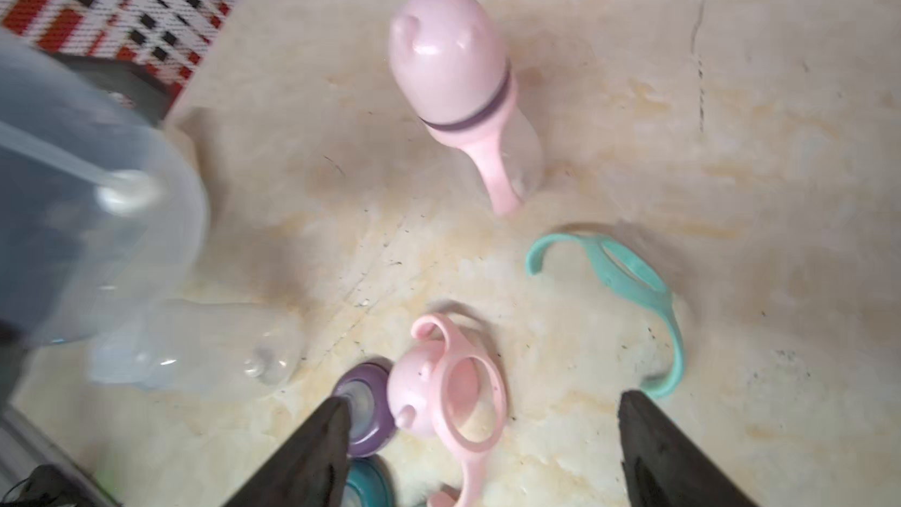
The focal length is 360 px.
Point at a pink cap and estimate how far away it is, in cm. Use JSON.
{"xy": [449, 60], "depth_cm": 19.6}
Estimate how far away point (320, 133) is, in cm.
46.8
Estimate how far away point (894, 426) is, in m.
0.221
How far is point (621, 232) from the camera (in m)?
0.308
